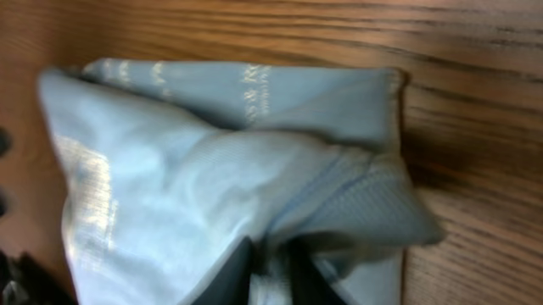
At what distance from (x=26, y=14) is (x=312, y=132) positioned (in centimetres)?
27.7

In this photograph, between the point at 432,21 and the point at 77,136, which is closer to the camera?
the point at 432,21

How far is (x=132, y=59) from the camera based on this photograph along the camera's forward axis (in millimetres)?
175

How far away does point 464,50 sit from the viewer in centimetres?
9.0

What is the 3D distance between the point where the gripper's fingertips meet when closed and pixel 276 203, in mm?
17

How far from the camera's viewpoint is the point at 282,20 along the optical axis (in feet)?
0.393

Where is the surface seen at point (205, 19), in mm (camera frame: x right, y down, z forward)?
(-32, -68, 140)

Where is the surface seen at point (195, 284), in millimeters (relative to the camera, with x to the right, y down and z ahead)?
(-42, 76, 156)

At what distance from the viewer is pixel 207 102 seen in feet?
0.474

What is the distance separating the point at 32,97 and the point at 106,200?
17.6cm

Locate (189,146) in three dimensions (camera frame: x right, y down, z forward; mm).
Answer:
(-40, -3, 138)

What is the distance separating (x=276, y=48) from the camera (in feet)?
0.409

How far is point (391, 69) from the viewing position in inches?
4.05

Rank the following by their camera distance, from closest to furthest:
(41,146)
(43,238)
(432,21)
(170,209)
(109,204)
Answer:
(432,21) → (170,209) → (109,204) → (41,146) → (43,238)

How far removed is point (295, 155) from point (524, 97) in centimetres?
7.5

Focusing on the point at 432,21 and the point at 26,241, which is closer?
the point at 432,21

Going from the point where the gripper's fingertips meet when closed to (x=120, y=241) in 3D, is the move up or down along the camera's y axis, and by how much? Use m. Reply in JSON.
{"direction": "down", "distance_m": 0.026}

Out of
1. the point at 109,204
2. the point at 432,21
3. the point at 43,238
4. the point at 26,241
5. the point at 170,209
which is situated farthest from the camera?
the point at 26,241

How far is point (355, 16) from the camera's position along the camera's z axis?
10.5 cm

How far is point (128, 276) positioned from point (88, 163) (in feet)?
0.262

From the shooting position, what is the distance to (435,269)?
0.369 ft

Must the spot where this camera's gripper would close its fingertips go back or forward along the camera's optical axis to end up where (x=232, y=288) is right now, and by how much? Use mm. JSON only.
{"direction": "back", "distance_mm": 33}

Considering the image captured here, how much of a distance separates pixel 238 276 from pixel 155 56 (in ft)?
0.475

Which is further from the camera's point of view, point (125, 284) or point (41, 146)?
point (41, 146)

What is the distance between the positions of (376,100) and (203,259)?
0.391 feet

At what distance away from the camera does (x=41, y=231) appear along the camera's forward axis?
35.3 centimetres

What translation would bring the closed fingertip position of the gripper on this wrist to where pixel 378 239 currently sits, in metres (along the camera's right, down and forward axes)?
(0.039, -0.003, 0.003)
